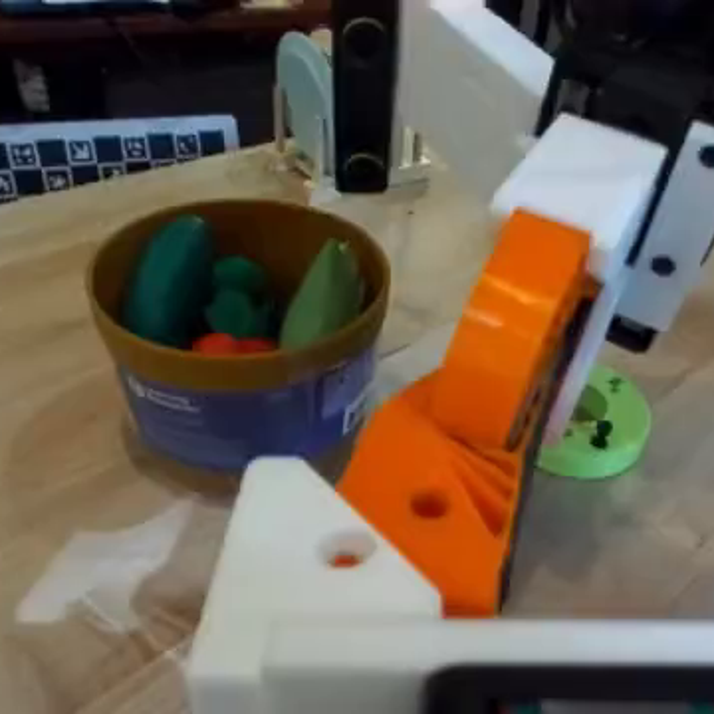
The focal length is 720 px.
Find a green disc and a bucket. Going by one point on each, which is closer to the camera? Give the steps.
Green disc: at (597, 449), depth ≈ 38.3 cm
Bucket: at (229, 409), depth ≈ 29.7 cm
Comparison: 29.7 < 38.3
Closer: bucket
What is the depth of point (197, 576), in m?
0.32
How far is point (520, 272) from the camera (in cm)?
15.3
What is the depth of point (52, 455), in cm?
36.6
